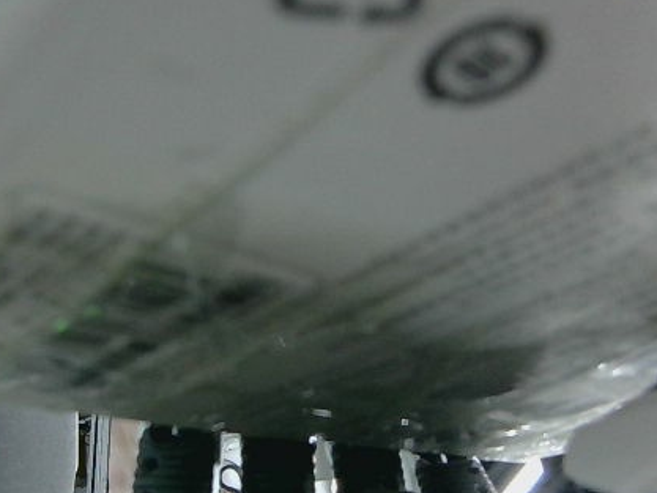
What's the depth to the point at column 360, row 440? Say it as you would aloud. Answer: Twelve centimetres.
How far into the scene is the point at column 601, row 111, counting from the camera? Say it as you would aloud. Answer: Six centimetres.
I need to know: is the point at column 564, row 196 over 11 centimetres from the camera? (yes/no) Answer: No.
